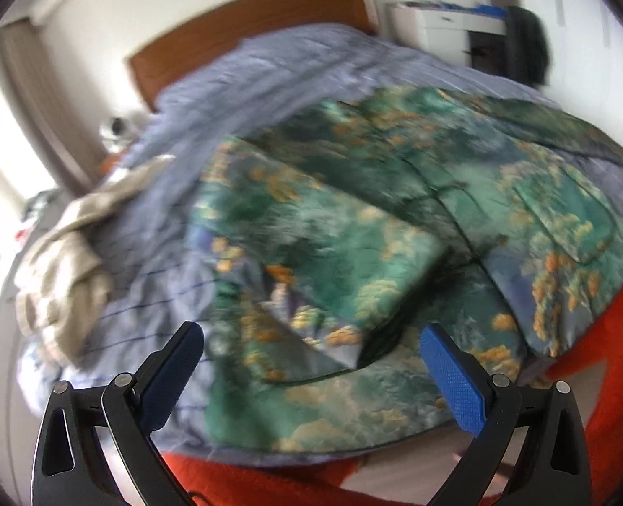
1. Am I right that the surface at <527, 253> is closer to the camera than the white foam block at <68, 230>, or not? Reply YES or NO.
This photo doesn't show any white foam block.
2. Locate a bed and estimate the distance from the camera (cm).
<271, 78>, 98 cm
